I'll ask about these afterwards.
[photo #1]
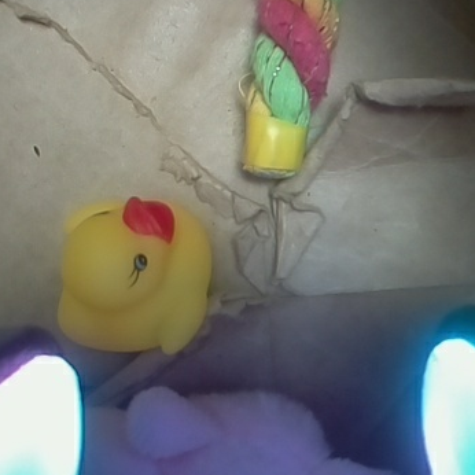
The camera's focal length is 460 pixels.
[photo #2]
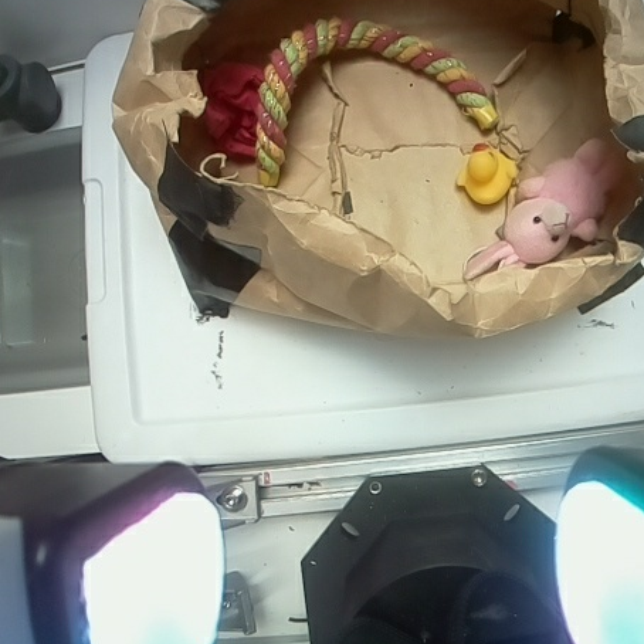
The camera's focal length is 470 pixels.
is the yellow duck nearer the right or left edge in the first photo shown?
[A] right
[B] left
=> [B] left
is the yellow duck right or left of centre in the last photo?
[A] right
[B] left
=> [A] right
